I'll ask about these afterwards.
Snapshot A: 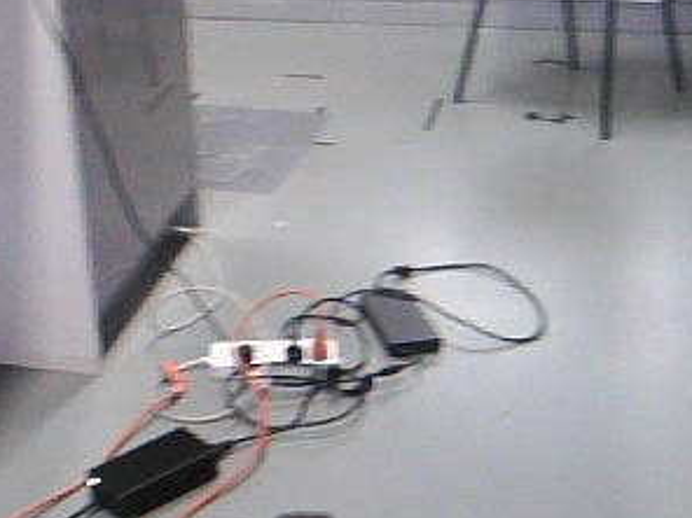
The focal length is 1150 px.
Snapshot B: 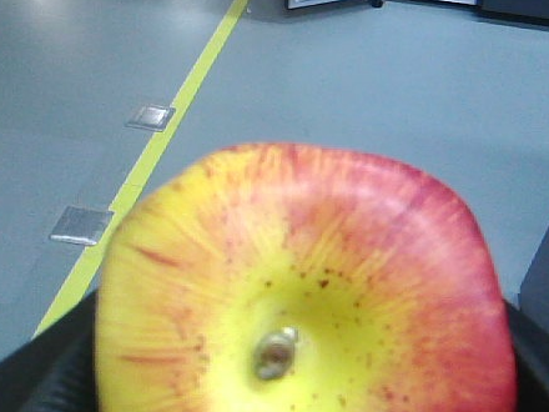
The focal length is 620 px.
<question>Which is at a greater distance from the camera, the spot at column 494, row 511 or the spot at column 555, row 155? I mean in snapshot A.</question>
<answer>The spot at column 555, row 155.</answer>
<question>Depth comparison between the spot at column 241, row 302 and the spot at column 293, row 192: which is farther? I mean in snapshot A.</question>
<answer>The spot at column 293, row 192.</answer>
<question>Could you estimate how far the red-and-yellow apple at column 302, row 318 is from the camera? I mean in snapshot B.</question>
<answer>0.10 m.</answer>
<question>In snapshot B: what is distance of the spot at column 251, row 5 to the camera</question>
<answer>2.33 m.</answer>
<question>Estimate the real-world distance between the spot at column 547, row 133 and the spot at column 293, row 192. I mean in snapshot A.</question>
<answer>0.75 m.</answer>
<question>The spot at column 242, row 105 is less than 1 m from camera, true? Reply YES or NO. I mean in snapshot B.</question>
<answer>NO.</answer>
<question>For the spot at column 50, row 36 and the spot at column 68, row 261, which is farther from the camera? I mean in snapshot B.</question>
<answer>The spot at column 50, row 36.</answer>
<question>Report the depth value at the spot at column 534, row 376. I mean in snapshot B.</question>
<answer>0.09 m.</answer>
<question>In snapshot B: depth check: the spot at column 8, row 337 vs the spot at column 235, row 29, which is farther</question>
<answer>The spot at column 235, row 29.</answer>
